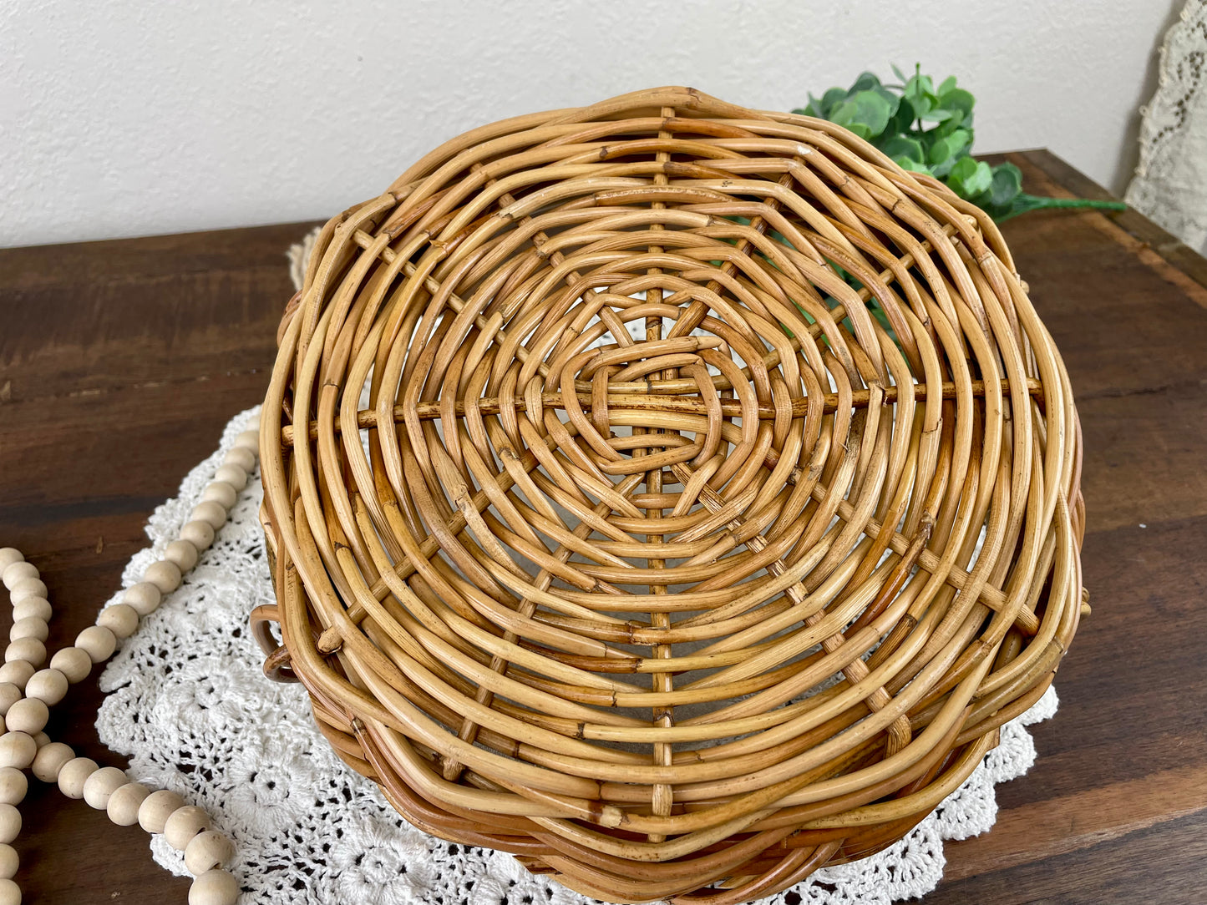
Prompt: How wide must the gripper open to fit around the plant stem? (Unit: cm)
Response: I'd say 0.4 cm.

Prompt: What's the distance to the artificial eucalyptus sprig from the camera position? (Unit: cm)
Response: It's about 58.2 cm away.

